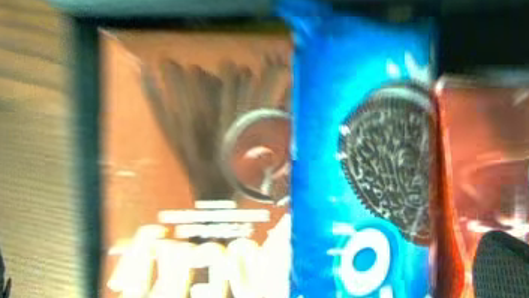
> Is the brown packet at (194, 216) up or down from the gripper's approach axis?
down
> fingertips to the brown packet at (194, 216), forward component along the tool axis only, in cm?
6.4cm
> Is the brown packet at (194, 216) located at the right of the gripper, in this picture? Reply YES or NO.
NO
